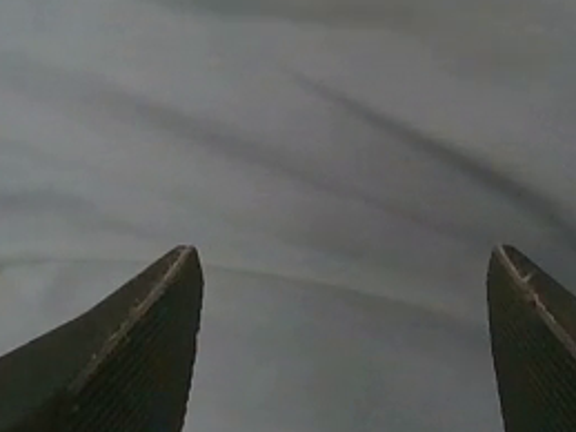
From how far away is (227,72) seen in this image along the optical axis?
0.685 feet

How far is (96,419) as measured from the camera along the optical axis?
0.09 m

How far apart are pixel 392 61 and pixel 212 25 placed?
4.5 centimetres

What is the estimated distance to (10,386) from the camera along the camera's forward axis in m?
0.09

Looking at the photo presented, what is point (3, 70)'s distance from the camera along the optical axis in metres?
0.23

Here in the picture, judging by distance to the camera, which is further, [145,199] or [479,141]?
[145,199]

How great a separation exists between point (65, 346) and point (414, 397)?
0.13 meters

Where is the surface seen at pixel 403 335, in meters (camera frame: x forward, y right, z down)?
(0.213, 0.028, 0.029)

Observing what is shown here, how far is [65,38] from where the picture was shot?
222 mm

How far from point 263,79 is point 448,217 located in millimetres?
54

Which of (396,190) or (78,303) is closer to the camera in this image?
(396,190)

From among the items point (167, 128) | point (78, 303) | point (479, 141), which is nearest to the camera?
point (479, 141)

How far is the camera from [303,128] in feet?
0.68

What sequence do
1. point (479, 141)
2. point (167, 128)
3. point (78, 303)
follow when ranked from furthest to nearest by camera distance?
point (78, 303), point (167, 128), point (479, 141)

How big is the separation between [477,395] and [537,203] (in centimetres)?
5.0

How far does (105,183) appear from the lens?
231 millimetres

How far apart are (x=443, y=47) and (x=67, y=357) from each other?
0.12 metres

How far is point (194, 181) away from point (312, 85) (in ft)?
0.13

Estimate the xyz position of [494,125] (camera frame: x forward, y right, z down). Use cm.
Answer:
(18.9, 4.6, -2.0)

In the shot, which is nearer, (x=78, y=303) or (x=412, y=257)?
(x=412, y=257)

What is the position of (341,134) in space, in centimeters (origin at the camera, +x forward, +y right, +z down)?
(20.3, 1.3, -1.9)

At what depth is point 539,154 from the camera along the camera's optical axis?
0.616 ft

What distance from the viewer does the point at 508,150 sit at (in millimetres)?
190
